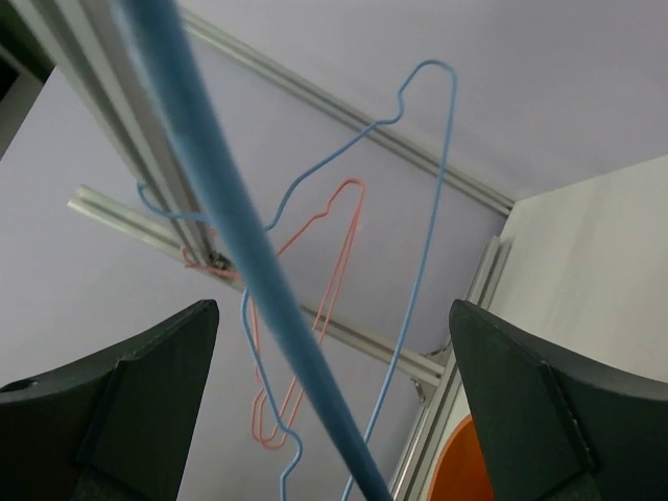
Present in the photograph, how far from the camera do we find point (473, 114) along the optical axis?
26.01 inches

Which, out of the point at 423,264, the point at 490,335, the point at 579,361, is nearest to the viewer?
the point at 579,361

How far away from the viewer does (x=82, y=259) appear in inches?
28.65

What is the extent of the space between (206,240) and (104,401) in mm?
407

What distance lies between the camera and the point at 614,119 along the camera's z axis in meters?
0.53

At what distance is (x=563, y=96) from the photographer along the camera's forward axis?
0.54m

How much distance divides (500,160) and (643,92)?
0.28 meters

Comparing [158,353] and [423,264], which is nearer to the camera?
[158,353]

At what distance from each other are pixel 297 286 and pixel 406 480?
1.282 feet

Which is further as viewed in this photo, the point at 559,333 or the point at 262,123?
the point at 262,123

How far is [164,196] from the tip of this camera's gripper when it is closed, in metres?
0.20

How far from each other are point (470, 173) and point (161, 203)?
696mm

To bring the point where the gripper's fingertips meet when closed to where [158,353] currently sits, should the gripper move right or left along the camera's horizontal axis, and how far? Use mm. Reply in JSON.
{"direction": "left", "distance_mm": 42}

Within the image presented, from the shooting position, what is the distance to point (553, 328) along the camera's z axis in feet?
1.93

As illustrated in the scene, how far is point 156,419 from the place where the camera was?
0.322ft

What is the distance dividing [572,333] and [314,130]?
1.894 feet

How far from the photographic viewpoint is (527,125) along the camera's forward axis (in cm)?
62.5

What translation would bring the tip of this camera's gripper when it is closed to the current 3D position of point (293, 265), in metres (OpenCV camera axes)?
(-0.084, 0.001, 0.643)

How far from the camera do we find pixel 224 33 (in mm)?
774

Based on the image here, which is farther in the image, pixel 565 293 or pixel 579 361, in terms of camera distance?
pixel 565 293

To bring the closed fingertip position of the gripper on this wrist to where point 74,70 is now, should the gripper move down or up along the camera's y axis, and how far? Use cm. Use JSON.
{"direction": "up", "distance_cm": 8.6}

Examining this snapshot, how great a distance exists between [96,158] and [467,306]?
2.647 ft

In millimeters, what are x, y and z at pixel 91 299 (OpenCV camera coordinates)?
(-442, 79, 725)

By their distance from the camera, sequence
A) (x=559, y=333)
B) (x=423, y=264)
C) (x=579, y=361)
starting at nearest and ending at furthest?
(x=579, y=361) < (x=559, y=333) < (x=423, y=264)

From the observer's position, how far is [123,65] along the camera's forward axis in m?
0.14

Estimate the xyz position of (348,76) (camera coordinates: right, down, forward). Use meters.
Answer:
(0.018, -0.317, 0.725)

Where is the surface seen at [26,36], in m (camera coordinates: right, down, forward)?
(-1.312, -0.922, 1.705)
